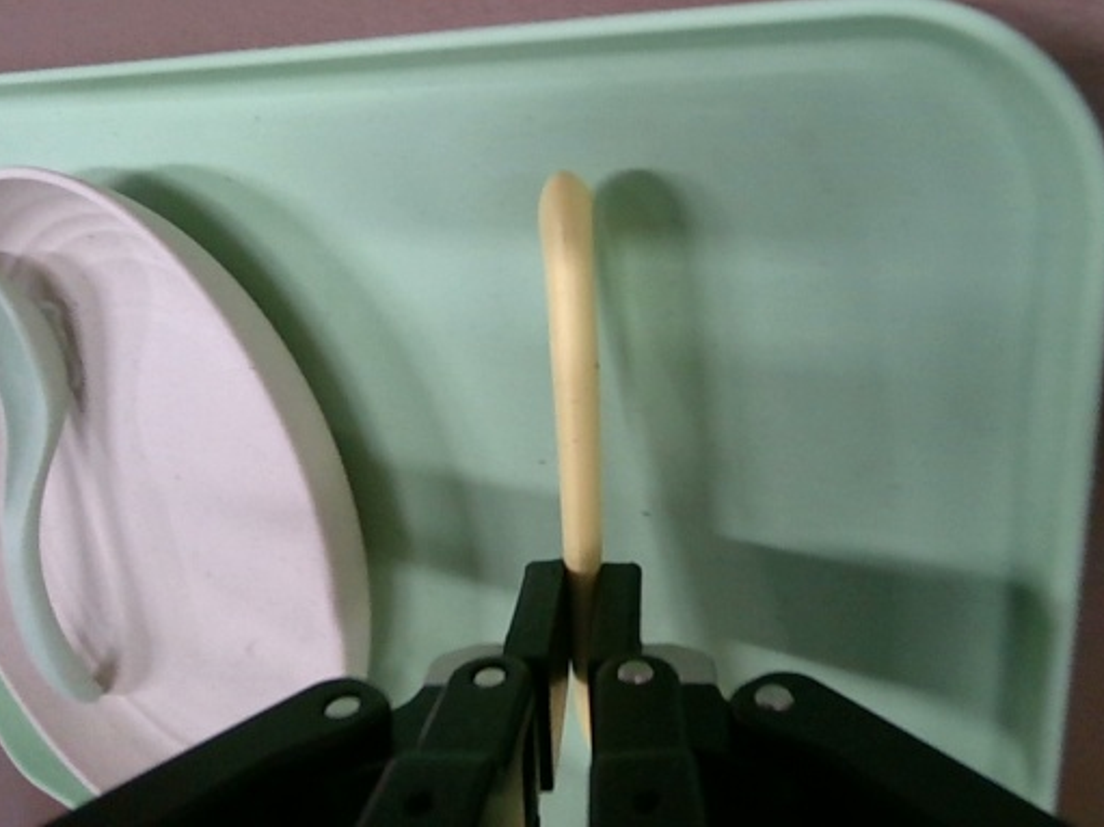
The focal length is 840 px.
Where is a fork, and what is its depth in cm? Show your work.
Pixel: (573, 376)
Endpoints: (564, 173), (586, 732)
Apparent span = sqrt((586 - 564)^2 + (732 - 173)^2) = 559 px
Real span: about 10.2 cm
Depth = focal length * real span / apparent span = 840 * 10.2 / 559 = 15.3 cm
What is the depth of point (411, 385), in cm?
19.5
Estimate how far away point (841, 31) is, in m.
0.131
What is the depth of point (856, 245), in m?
0.138
